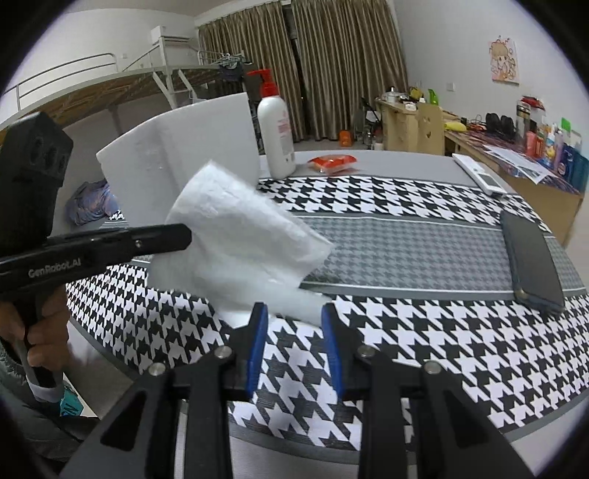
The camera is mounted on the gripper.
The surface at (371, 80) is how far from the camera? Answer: 261.8 cm.
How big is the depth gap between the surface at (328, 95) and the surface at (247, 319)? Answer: 274.7 cm, approximately.
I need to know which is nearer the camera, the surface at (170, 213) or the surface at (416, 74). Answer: Closer: the surface at (170, 213)
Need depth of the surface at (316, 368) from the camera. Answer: Maybe 13.3 cm.
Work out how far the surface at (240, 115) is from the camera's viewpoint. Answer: I'd say 26.6 cm.
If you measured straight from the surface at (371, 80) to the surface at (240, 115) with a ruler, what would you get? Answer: Close to 362.6 cm.
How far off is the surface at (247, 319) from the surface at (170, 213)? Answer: About 9.8 cm, straight-line.
